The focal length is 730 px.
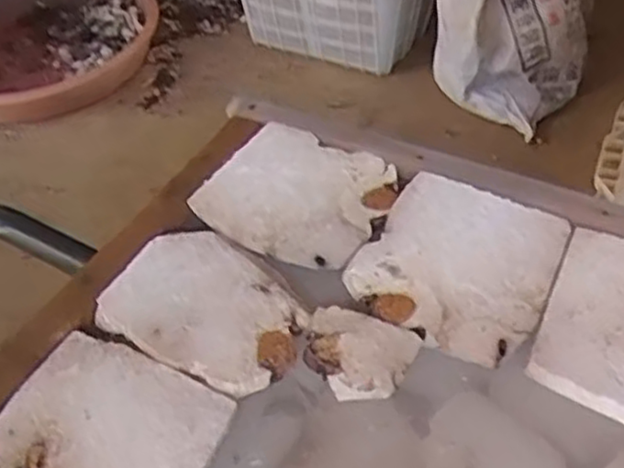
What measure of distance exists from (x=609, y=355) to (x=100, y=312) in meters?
0.275

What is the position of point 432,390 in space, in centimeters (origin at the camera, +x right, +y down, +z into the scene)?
(7.0, 9.1, 42.9)

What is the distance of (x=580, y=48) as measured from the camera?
1.334 metres

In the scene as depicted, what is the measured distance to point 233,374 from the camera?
15.23 inches

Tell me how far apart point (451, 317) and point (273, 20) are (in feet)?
3.797

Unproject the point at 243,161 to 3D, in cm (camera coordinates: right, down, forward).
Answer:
(-4.5, -4.8, 48.6)

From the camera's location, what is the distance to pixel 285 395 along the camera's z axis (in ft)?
1.469

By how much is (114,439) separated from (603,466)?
0.850ft

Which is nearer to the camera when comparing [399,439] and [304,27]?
[399,439]

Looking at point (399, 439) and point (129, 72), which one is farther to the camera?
point (129, 72)

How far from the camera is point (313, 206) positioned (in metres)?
0.463

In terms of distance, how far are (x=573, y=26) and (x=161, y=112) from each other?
769 millimetres

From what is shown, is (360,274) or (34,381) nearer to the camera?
(34,381)

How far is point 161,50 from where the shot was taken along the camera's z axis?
1532mm

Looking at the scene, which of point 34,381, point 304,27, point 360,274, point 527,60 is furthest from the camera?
point 304,27

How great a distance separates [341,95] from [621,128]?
1.671ft

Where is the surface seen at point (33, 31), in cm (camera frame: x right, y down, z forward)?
(-62.6, -45.5, 163.6)

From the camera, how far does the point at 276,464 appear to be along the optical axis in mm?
414

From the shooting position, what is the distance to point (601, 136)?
50.18 inches

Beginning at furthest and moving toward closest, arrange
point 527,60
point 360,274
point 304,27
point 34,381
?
point 304,27 > point 527,60 > point 360,274 > point 34,381

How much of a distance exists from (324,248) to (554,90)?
103.0 centimetres

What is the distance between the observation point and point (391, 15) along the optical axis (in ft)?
4.492

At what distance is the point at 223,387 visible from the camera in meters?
0.382
